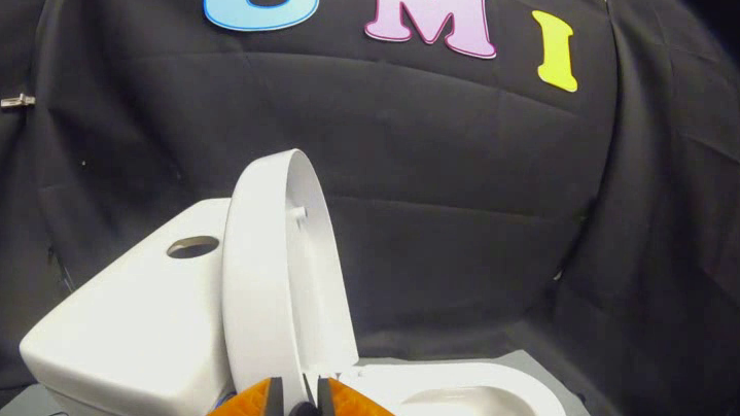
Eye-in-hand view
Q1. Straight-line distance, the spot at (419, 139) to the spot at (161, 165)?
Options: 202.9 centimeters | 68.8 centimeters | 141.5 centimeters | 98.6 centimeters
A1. 68.8 centimeters

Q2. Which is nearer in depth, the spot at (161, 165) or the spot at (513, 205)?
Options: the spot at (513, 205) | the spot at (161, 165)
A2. the spot at (161, 165)

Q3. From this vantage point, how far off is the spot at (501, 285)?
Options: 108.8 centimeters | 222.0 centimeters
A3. 108.8 centimeters

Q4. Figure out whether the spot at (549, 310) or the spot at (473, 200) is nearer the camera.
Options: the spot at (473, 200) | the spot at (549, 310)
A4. the spot at (473, 200)

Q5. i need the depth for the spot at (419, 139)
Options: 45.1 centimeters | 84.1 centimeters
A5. 84.1 centimeters

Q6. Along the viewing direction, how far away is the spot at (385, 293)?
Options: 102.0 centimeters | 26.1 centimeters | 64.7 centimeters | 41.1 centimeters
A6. 102.0 centimeters

